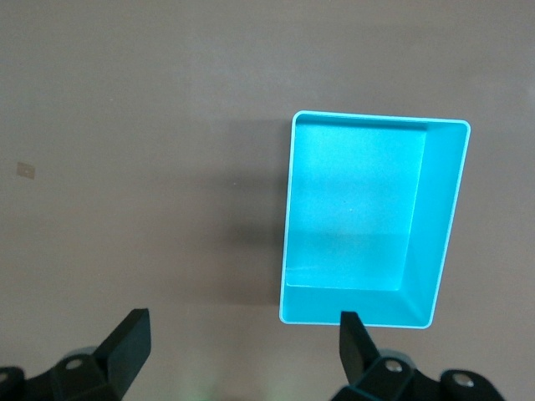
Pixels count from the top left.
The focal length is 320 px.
the turquoise bin at <374, 180> lateral offset: 7.5 inches to the right
fingertips to the turquoise bin at <374, 180> along approach axis: 15.4 inches
Aim at the turquoise bin at <374, 180> image vertical direction: Up
